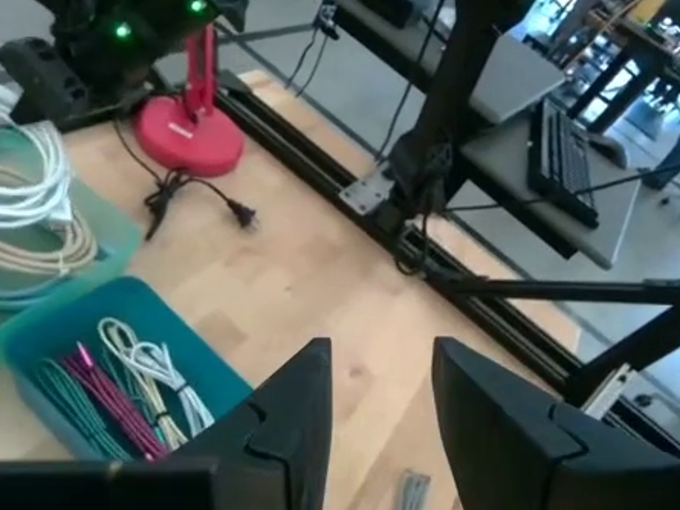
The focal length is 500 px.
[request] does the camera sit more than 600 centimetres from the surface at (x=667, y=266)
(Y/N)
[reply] N
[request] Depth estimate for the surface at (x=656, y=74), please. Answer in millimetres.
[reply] I'd estimate 3587 millimetres.
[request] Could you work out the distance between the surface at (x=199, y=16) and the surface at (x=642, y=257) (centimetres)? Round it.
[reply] Roughly 376 centimetres.
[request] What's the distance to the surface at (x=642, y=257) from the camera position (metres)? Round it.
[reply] I'd estimate 3.42 metres.
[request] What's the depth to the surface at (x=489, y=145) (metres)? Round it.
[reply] Roughly 1.04 metres.
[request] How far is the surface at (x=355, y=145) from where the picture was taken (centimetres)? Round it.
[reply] 90 centimetres.
